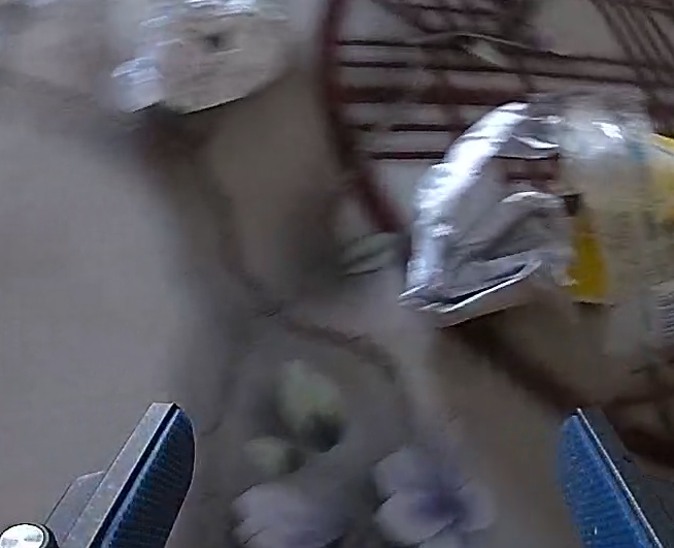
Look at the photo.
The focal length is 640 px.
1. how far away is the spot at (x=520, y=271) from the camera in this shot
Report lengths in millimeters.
Somewhere near 211 millimeters.
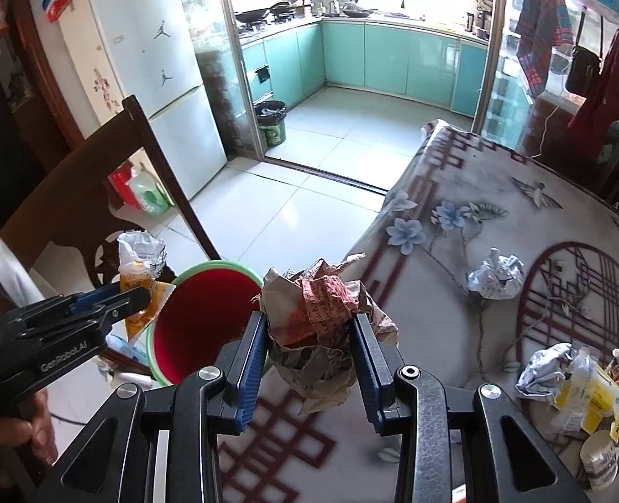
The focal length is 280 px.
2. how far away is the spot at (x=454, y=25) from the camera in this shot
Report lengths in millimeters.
Somewhere near 1618 millimeters.
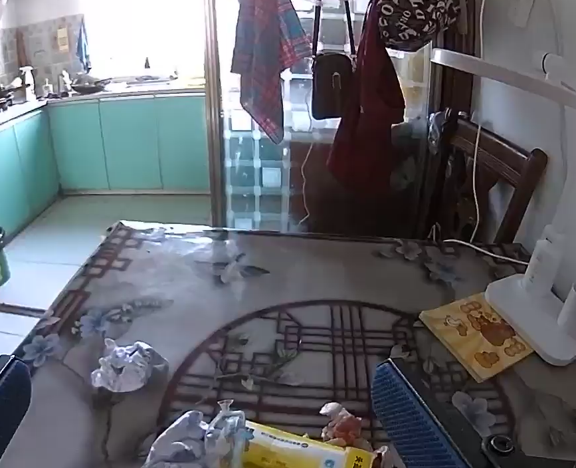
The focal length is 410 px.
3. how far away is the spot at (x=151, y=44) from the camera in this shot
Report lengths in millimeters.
Somewhere near 2747 millimeters.
